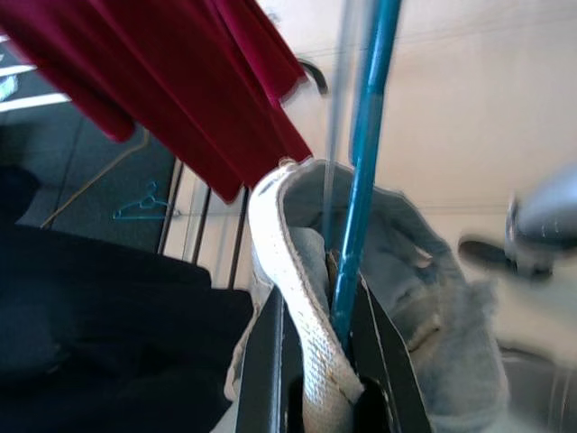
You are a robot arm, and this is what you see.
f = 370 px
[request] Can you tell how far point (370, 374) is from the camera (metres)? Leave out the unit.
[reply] 0.064
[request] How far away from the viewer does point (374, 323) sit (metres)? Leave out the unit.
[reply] 0.075
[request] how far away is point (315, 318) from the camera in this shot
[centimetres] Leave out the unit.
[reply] 6.6
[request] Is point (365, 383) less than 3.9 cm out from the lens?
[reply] no
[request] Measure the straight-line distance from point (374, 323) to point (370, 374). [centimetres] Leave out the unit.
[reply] 1.3
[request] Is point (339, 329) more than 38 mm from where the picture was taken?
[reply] yes
